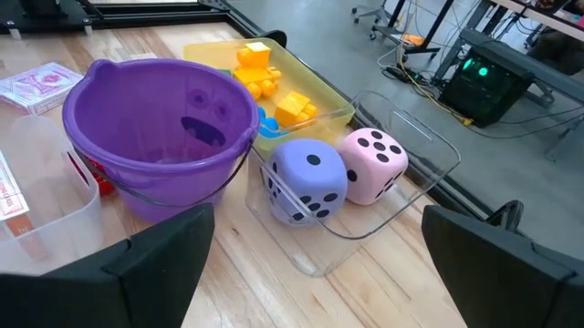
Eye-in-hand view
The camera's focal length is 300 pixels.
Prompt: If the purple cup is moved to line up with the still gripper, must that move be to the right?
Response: yes

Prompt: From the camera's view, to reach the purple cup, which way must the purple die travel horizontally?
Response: left

